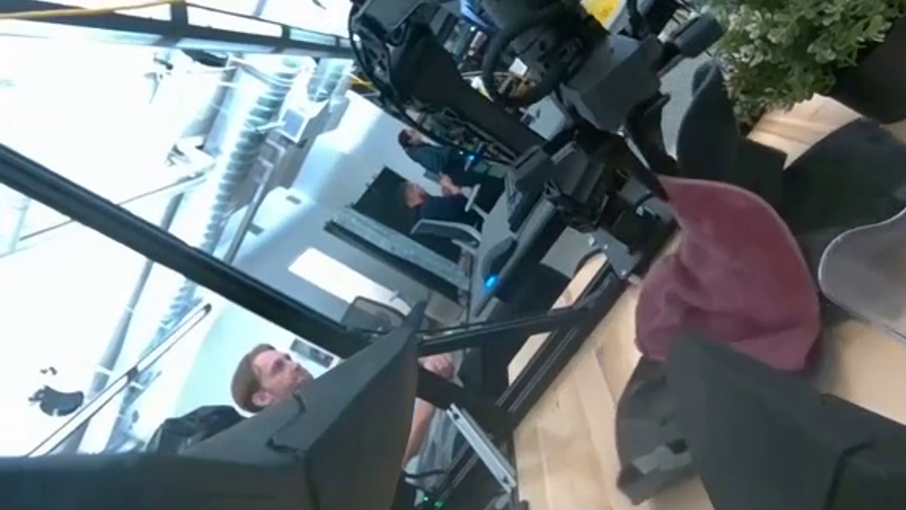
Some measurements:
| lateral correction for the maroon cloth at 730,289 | Right 164 mm |
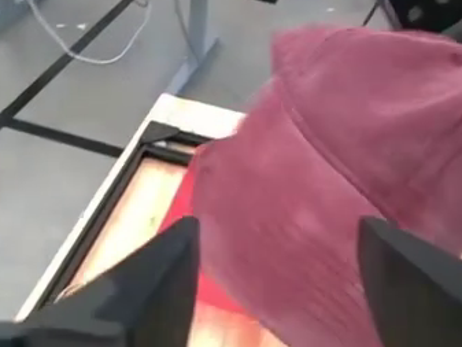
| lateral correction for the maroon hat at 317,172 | Right 15 mm |
